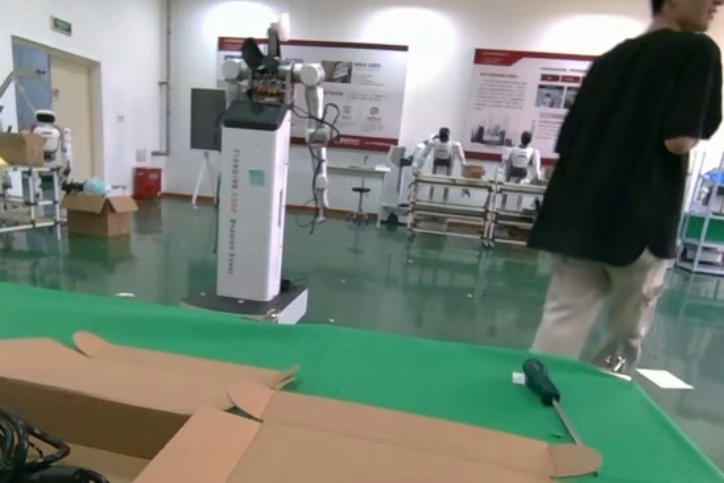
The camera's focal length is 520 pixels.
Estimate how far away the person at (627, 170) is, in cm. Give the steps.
Physical size ~ 39.3 cm
Opposite edges: (555, 145), (684, 190)
Size in pixels = sqrt((684 - 555)**2 + (190 - 145)**2) = 137 px
Distance from the camera = focal length * physical size / size in pixels = 520 * 39.3 / 137 = 149.2 cm
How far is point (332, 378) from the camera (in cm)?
66.5
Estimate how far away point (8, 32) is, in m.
5.071
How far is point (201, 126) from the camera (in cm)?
597.7
